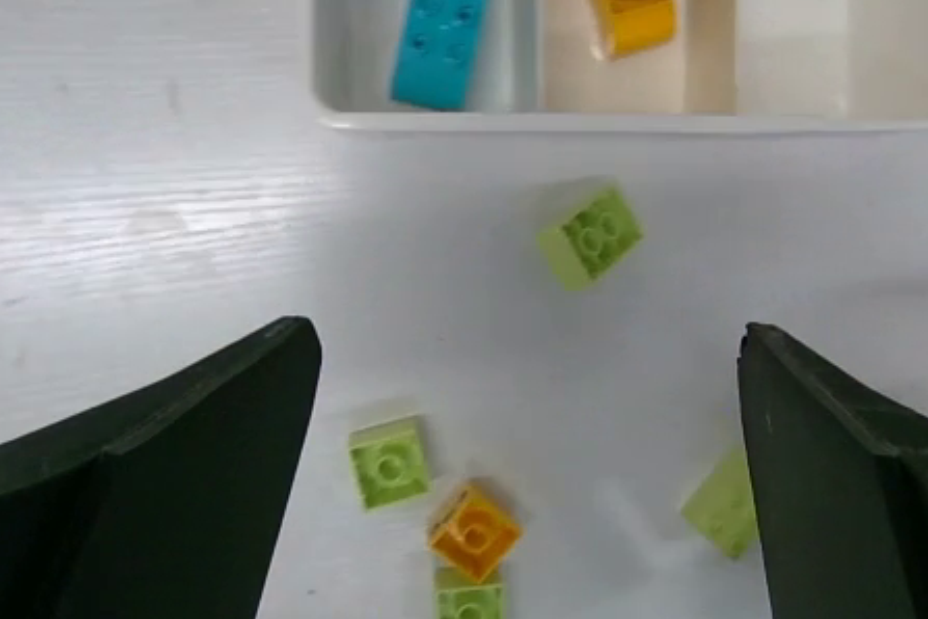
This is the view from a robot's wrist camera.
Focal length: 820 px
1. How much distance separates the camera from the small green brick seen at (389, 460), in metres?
I'd estimate 0.371 metres.
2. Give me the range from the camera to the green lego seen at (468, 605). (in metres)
I'd say 0.379 metres.
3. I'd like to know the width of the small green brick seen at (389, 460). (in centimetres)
About 3.1 centimetres.
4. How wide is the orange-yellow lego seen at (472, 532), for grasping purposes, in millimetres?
Looks like 37 millimetres.
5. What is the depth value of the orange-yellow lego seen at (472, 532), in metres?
0.385 metres.
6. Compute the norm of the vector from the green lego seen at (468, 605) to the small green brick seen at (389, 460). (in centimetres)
About 7.9 centimetres, straight-line.
